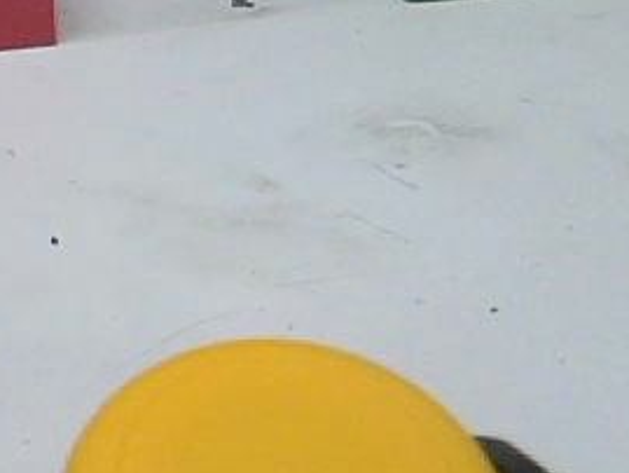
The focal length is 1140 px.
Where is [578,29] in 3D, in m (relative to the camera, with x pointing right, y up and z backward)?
(0.068, 0.054, -0.314)

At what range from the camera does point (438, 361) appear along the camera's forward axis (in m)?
0.214

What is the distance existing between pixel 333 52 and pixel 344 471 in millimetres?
208

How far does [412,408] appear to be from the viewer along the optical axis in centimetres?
10.1

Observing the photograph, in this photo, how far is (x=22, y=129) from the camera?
25.4 centimetres

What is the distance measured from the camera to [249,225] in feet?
0.779

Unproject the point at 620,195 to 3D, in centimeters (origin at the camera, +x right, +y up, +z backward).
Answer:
(6.5, 0.9, -25.9)

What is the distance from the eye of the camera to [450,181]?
25.7 centimetres

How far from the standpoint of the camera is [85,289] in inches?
8.54

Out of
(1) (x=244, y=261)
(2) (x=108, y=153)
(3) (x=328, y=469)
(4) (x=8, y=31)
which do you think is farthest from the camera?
(4) (x=8, y=31)

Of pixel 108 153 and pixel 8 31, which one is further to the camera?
pixel 8 31

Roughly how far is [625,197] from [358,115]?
0.200 ft

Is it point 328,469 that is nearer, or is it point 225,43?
point 328,469

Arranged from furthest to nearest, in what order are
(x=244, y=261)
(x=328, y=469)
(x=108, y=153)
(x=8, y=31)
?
1. (x=8, y=31)
2. (x=108, y=153)
3. (x=244, y=261)
4. (x=328, y=469)

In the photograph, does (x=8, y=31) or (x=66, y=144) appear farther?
(x=8, y=31)

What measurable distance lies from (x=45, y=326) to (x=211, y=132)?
0.236 ft

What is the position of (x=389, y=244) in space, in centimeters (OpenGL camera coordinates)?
(1.5, -0.2, -23.8)

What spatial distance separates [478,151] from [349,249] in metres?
0.048

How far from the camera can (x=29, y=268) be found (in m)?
0.220

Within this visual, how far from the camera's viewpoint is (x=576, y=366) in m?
0.217

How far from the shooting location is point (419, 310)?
0.734 ft

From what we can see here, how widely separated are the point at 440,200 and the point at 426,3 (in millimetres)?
85
